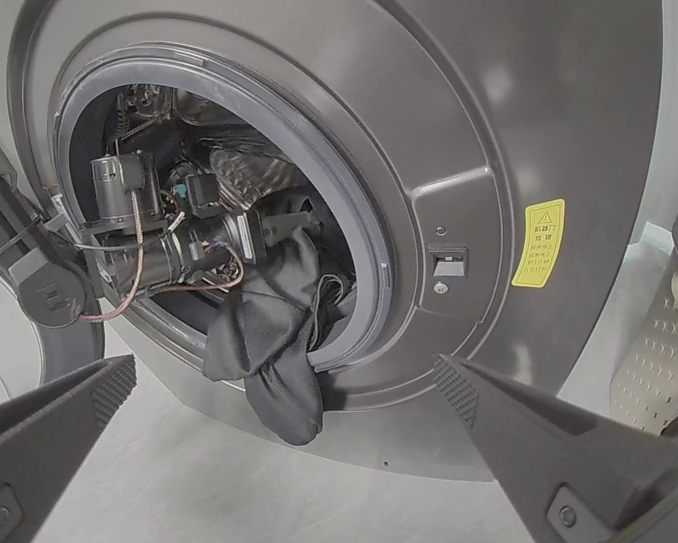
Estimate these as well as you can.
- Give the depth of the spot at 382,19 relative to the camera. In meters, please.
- 0.102 meters
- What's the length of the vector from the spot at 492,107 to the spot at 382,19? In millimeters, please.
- 57 millimeters
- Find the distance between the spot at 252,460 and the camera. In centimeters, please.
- 55.8 centimeters
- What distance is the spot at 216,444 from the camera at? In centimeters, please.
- 58.5 centimeters
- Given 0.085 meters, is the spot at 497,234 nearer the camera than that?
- No
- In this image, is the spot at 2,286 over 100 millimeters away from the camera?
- Yes
